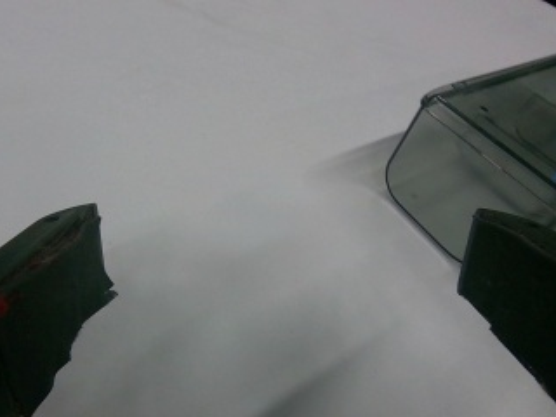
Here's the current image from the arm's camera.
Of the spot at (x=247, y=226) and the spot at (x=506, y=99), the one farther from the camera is the spot at (x=506, y=99).
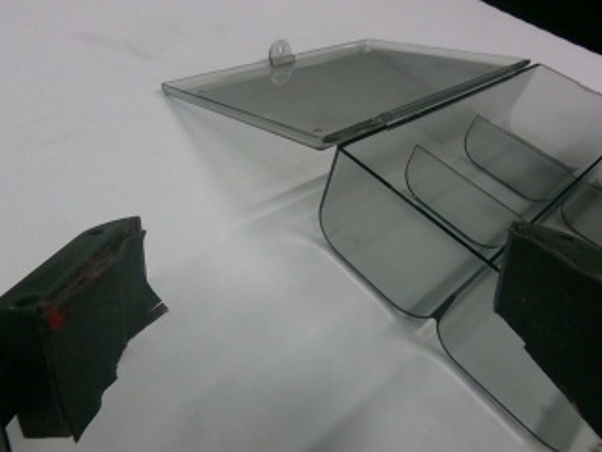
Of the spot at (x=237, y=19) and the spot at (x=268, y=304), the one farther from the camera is the spot at (x=237, y=19).
